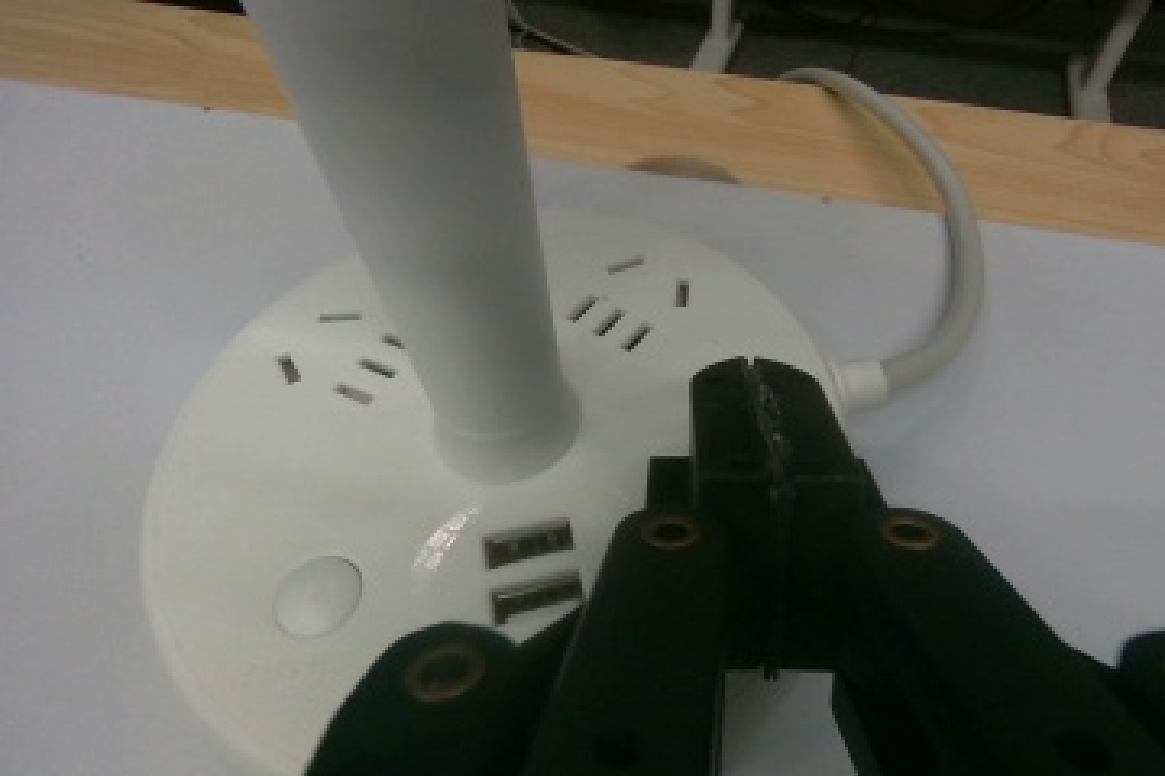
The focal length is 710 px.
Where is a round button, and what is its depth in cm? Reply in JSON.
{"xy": [318, 590], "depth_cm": 10.2}
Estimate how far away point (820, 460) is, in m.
0.078
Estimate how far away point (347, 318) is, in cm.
13.3
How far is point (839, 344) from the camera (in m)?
0.172
